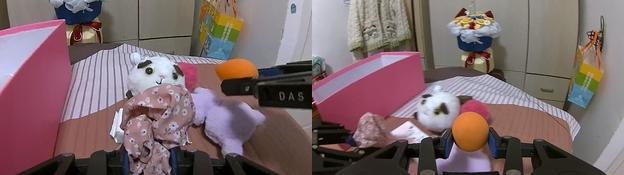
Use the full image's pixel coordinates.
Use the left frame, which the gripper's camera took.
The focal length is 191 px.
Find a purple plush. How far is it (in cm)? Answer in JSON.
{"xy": [225, 119], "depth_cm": 20.2}
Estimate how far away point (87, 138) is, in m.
0.21
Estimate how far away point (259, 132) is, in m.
0.23
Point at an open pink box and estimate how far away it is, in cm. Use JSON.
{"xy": [23, 103], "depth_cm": 12.7}
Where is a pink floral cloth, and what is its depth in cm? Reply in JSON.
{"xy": [159, 116], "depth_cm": 12.4}
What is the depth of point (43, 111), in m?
0.17
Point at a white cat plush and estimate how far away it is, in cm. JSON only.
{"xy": [155, 73], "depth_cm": 22.5}
